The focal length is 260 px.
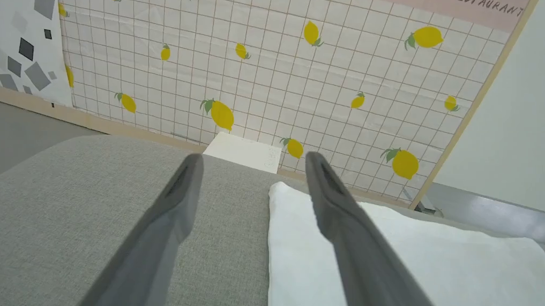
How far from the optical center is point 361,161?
2.943ft

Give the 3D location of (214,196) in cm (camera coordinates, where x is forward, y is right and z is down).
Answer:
(29.8, -6.7, 5.0)

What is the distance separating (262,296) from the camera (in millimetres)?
207

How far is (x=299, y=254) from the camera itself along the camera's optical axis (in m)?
0.245

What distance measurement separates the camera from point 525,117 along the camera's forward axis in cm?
94.3

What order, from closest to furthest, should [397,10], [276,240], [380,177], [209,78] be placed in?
[276,240]
[397,10]
[209,78]
[380,177]

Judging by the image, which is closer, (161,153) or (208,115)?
(161,153)

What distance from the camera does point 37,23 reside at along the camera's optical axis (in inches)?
31.03

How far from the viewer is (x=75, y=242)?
20.7 cm

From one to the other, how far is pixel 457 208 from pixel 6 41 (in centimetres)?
186.7

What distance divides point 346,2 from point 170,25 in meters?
0.504

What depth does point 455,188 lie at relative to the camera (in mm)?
1111

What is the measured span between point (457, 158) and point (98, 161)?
116.4cm

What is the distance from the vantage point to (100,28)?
0.779 meters

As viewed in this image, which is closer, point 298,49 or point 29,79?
point 298,49

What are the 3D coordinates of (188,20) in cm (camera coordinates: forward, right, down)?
(74.1, -24.8, -39.3)

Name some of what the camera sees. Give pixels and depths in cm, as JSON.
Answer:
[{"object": "tiled lemon-print partition", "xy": [277, 67], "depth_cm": 78.3}]

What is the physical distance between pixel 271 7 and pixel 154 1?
34.9cm
